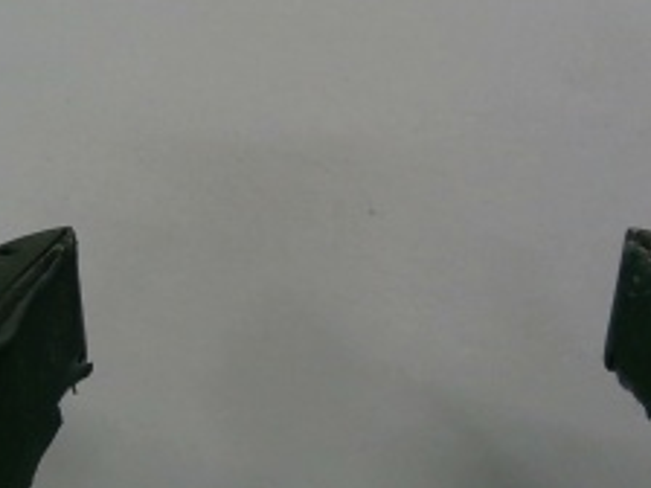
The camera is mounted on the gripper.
The direct distance between the surface at 376,152 and the surface at 338,210 works out to 0.8 inches.
The camera is separated from the surface at 393,323 by 5.4 inches.
The surface at 338,210 has a depth from the camera of 6.0 inches.
The camera is separated from the surface at 172,347 by 5.2 inches.
The depth of the surface at 591,291 is 5.7 inches.
